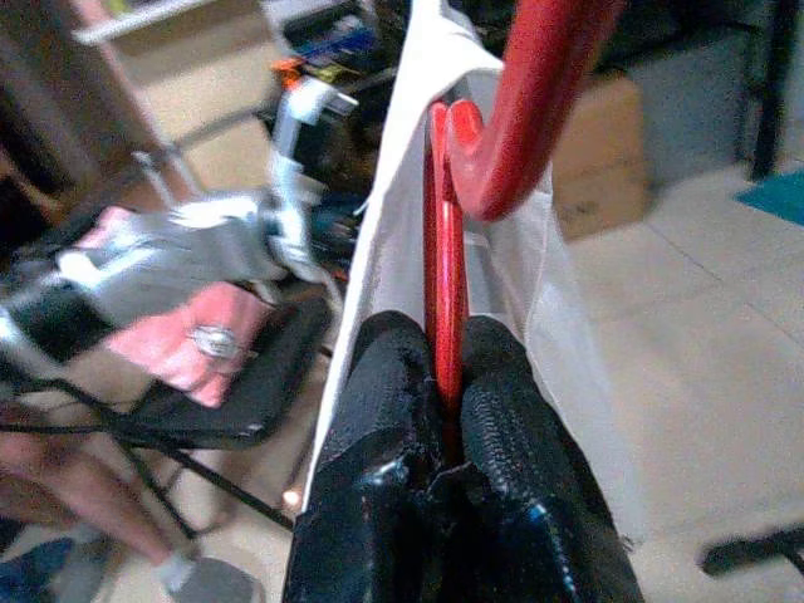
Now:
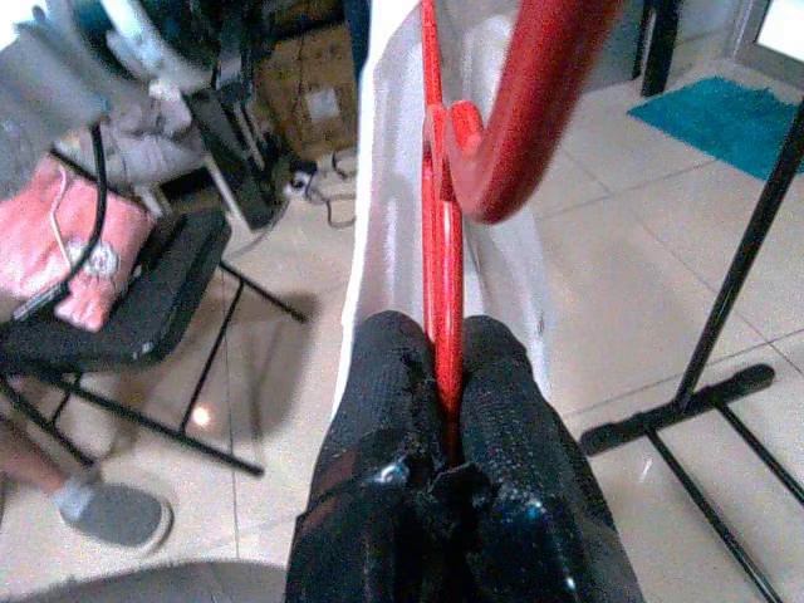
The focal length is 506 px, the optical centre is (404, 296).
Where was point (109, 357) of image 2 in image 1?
[222, 434]
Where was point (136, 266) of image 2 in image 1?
[251, 350]
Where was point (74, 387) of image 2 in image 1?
[188, 461]
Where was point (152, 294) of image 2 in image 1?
[263, 376]
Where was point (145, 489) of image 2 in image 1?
[239, 565]
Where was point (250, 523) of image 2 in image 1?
out of view
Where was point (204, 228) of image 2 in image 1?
[310, 314]
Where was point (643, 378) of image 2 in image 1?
[777, 487]
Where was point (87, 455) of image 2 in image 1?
[191, 527]
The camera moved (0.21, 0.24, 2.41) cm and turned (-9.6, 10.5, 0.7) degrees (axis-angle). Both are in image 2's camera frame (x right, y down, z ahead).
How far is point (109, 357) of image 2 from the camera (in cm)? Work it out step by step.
Same point in image 1: (222, 434)
Lens distortion: small
Without the rotation = (222, 434) rotated by (9.6, -10.5, -0.7) degrees = (118, 357)
Parallax in x = 118 - 109 = 9 px, too small to triangulate
Depth by eye ~ 81.9 cm
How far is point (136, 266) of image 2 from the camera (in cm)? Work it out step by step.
Same point in image 1: (251, 350)
Lens distortion: small
Without the rotation = (251, 350) rotated by (9.6, -10.5, -0.7) degrees = (144, 268)
Parallax in x = 144 - 136 = 8 px, too small to triangulate
Depth by eye ~ 92.9 cm
